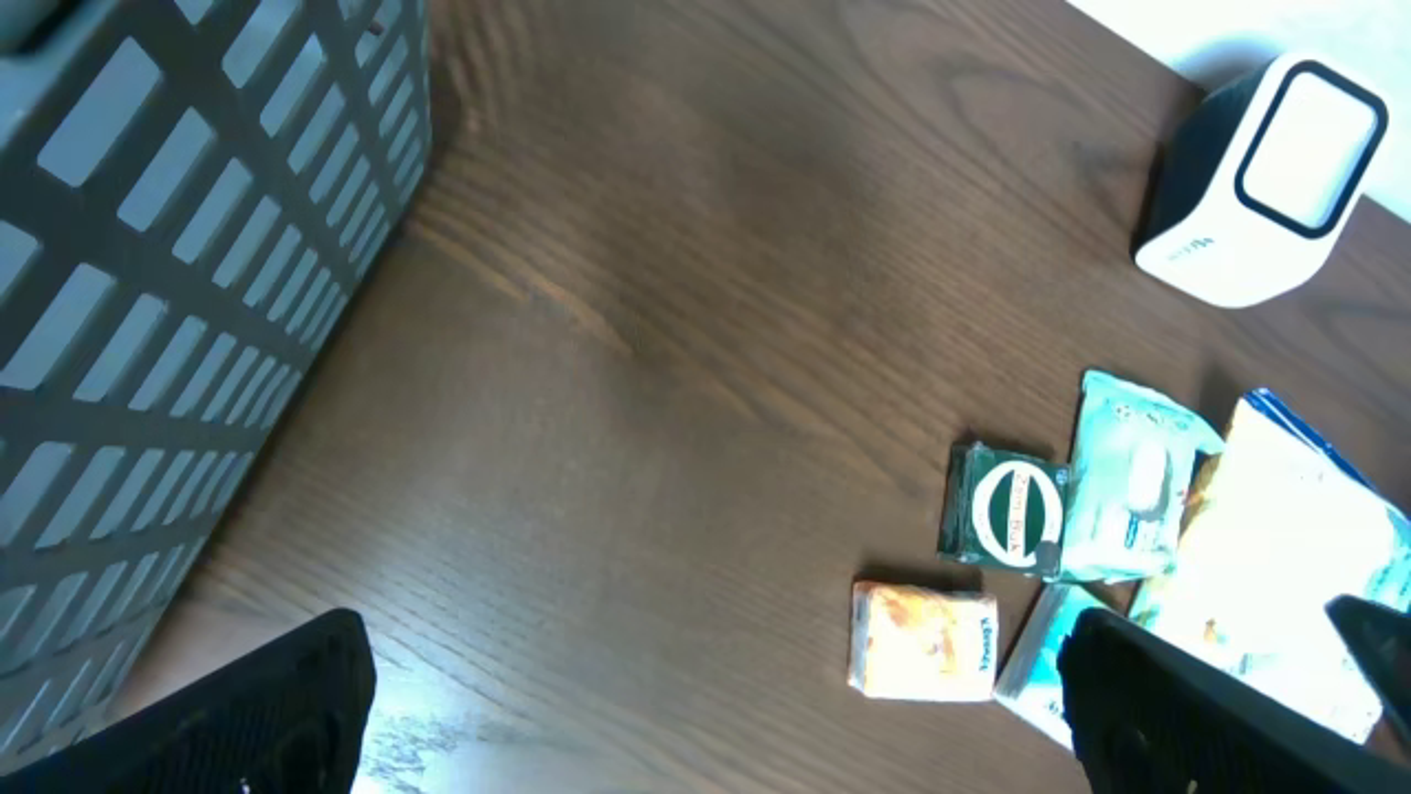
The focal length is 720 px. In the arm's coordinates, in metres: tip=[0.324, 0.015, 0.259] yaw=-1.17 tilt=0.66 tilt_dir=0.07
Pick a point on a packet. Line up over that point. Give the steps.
Packet: at (1143, 433)
Where the gripper would land: (573, 553)
Gap right in the image ≈ 0.318 m
Gap up in the image ≈ 0.068 m
Image right, in the arm's axes = (cos(yaw), sin(yaw)) = (cos(-1.17), sin(-1.17)) = (0.390, -0.921)
Image up, in the arm's axes = (-sin(yaw), cos(yaw)) = (0.921, 0.390)
Move = gap right × image right + gap up × image up = 0.318 × (0.390, -0.921) + 0.068 × (0.921, 0.390) = (0.187, -0.266) m
Goal = tip + move = (0.324, 0.015) + (0.187, -0.266) = (0.511, -0.251) m
Length of the move = √(0.187² + (-0.266)²) = 0.325 m
Lined up before the move (within 0.02 m)? 0.325 ≥ 0.02, so no
